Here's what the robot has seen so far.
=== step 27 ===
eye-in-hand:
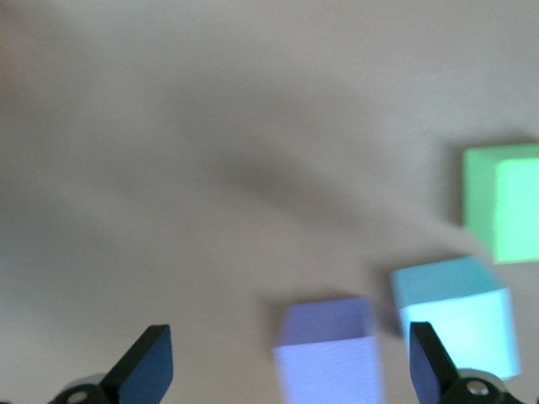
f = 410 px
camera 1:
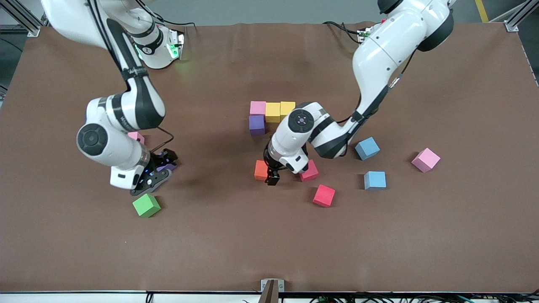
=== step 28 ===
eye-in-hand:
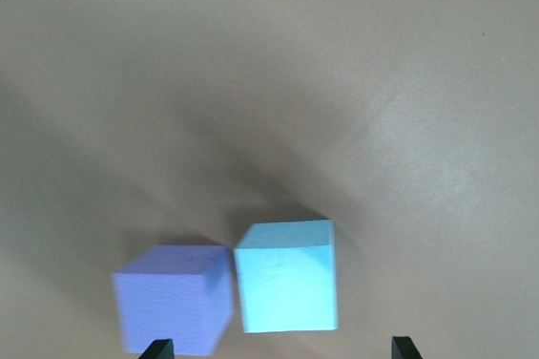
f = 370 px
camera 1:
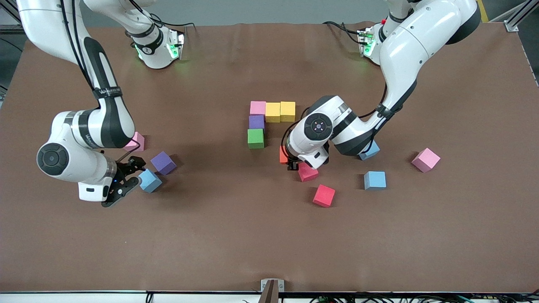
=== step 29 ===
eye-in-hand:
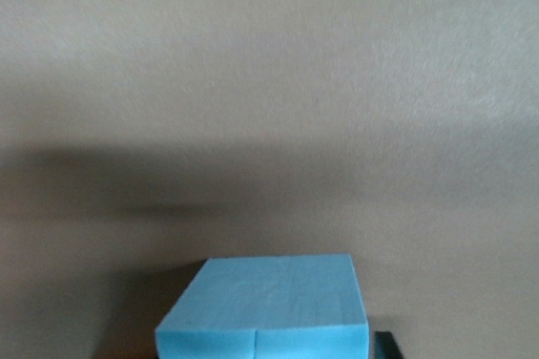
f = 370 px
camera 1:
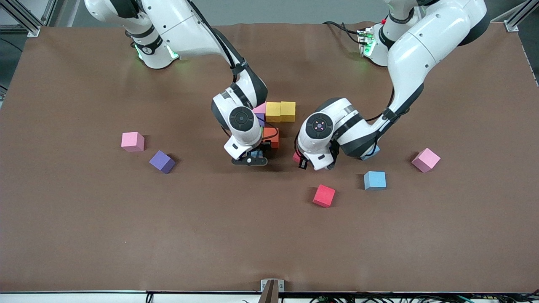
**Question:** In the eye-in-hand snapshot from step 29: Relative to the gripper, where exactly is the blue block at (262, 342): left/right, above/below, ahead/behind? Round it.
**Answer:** Left 0 in, then up 1 in, then back 2 in

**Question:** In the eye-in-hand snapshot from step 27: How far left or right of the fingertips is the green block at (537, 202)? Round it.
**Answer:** Right 5 in

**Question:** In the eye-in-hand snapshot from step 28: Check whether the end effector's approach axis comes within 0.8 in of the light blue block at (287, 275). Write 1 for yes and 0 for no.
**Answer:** 1

